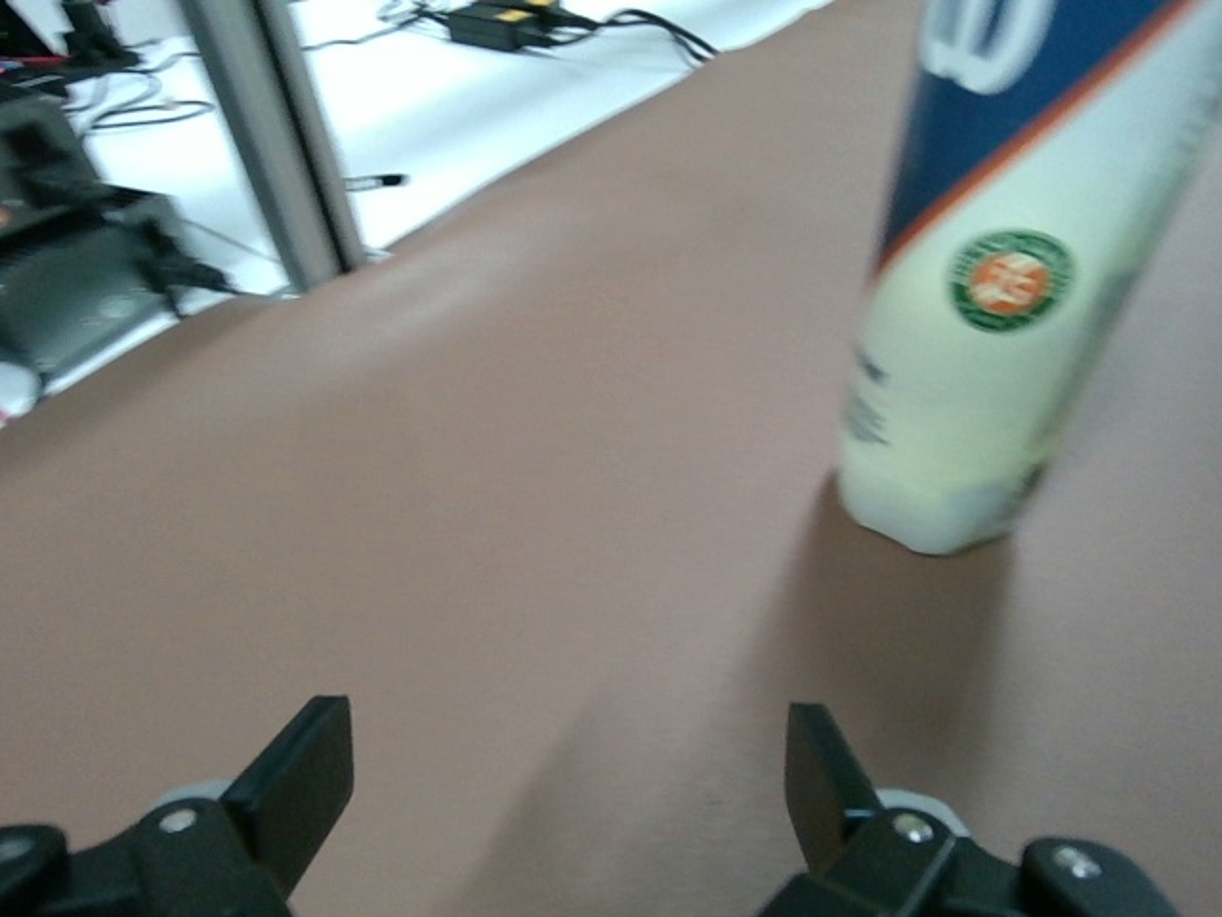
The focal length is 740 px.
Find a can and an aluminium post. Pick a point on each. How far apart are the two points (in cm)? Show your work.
Can: pixel (993, 325), depth: about 19.9 cm
Aluminium post: pixel (268, 134), depth: about 35.7 cm
Gap across the image: about 29.8 cm
Depth gap = 35.7 - 19.9 = 15.8 cm
Total distance = sqrt(gap across the image^2 + depth gap^2) = sqrt(29.8^2 + 15.8^2) = 33.7 cm
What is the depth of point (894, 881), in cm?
9.3
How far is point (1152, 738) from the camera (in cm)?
22.2
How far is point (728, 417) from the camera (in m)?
0.337
